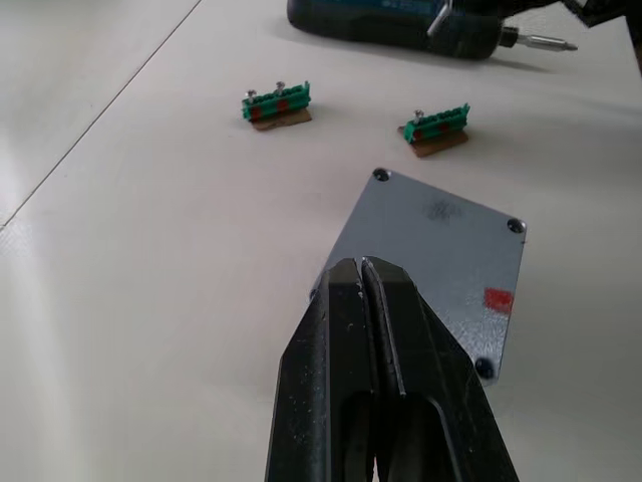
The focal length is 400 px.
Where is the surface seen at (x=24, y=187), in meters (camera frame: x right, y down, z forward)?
(-0.176, -0.031, 0.231)

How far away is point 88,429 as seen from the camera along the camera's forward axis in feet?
0.540

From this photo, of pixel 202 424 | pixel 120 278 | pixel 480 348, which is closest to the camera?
pixel 480 348

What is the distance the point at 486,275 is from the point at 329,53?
0.788ft

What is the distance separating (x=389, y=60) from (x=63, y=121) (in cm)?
24.5

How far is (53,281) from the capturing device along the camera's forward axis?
0.200m

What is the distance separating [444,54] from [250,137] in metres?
0.180

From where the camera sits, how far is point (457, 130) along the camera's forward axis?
27.5cm

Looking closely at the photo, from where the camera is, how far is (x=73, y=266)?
0.675 ft

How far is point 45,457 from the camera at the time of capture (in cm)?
15.7

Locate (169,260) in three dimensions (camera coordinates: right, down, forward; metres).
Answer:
(-0.082, 0.011, 0.212)

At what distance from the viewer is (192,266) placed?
0.690 feet

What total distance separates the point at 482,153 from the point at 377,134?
0.239 feet

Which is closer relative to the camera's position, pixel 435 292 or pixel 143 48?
pixel 435 292

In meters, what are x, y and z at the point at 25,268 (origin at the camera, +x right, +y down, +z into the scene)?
(-0.154, 0.015, 0.202)

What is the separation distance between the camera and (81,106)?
0.270 metres

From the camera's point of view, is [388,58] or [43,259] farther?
[388,58]

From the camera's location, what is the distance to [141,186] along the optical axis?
0.238m

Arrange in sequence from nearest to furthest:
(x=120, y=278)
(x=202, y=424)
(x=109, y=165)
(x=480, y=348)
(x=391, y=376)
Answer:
(x=391, y=376), (x=480, y=348), (x=202, y=424), (x=120, y=278), (x=109, y=165)

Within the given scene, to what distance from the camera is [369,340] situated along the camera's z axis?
0.066m

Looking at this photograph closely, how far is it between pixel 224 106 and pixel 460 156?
6.63 inches

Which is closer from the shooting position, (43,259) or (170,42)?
(43,259)

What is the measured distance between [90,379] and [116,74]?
0.223m
